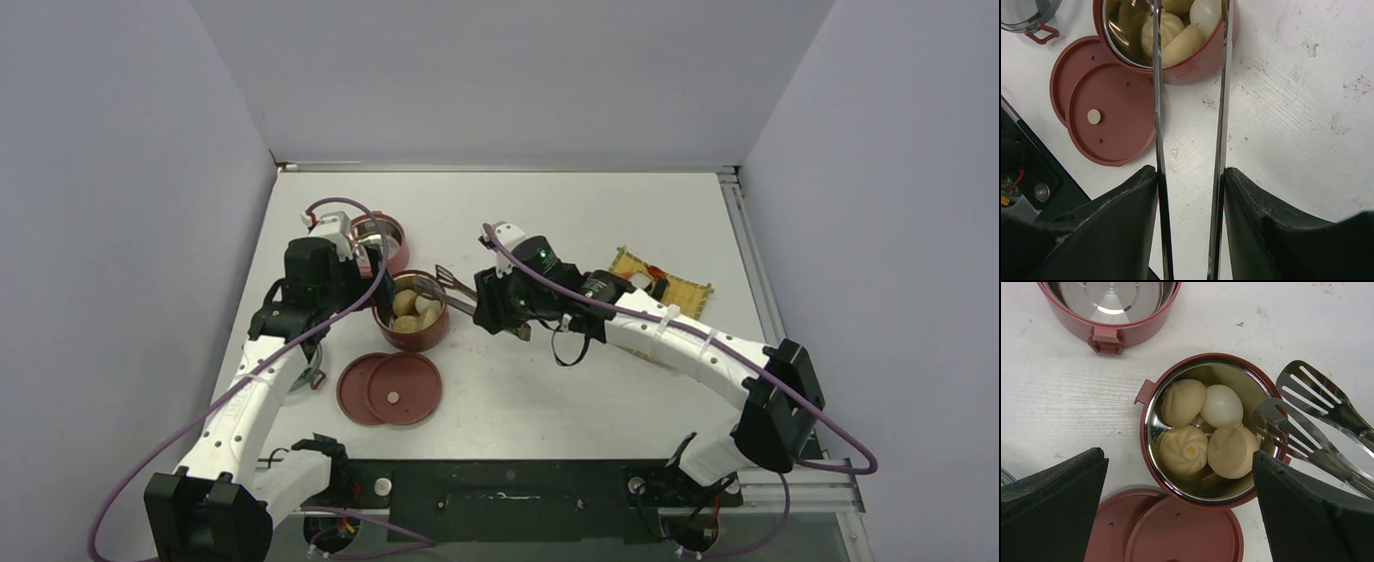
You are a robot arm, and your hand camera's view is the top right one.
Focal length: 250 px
Question: Check whether the red handle at (x=1052, y=35) sits less than 200 mm away from the jaw tips.
Answer: No.

Question: Along the gripper's pointing direction, would the red lids at (x=1107, y=111) lie beyond a 240 mm advance?
Answer: No.

Question: How far must the arm move sideways so the gripper is aligned with the red lids at (x=1107, y=111)?
Answer: 120 mm to the left.

